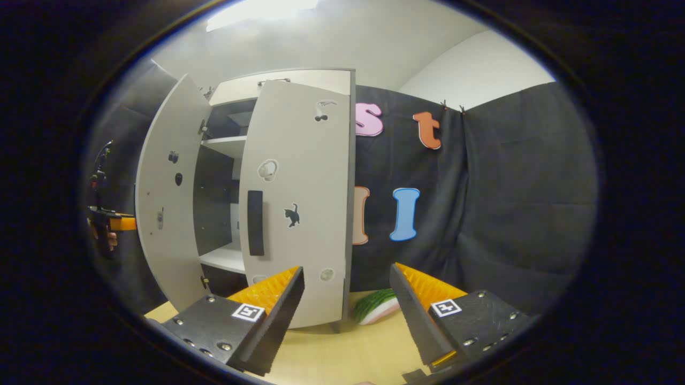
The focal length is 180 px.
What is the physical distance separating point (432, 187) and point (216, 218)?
1070 mm

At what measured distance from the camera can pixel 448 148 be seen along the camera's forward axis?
0.882 metres

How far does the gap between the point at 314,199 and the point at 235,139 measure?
0.335 metres

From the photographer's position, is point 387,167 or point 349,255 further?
point 387,167

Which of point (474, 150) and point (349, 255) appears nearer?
point (349, 255)

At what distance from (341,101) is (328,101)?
48 mm

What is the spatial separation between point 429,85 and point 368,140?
149.5 centimetres

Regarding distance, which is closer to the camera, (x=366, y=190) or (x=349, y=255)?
(x=349, y=255)

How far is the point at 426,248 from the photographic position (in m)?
0.862

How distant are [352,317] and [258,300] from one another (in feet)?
2.360

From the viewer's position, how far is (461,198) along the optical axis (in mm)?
882

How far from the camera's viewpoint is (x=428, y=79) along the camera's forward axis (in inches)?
53.35

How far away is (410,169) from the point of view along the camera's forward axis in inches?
33.30

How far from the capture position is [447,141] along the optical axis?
0.882m

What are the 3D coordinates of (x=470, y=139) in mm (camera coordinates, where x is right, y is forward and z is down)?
(855, 861, -434)

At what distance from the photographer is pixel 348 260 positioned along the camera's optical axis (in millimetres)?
427

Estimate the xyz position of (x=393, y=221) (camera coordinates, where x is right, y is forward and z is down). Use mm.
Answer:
(253, 833, 140)

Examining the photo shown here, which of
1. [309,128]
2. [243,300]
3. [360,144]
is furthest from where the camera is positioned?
[360,144]

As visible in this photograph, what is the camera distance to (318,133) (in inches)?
15.62

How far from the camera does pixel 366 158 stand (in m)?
0.807

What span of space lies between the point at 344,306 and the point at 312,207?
360 millimetres

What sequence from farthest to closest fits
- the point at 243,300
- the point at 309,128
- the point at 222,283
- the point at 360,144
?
the point at 360,144, the point at 222,283, the point at 309,128, the point at 243,300

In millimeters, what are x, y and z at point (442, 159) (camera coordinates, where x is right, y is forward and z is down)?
(586, 877, -250)
